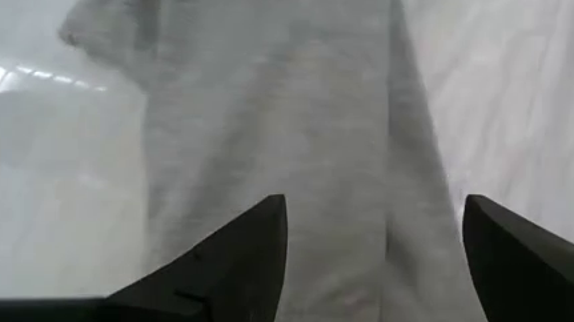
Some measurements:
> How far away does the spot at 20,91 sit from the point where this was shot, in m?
0.202 m
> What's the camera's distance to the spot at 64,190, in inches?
7.4 in
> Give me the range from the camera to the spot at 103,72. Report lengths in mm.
197 mm
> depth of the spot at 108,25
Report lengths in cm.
19.8 cm
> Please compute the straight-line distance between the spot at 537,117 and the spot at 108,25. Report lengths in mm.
186 mm
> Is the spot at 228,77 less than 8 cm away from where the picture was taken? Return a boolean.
False
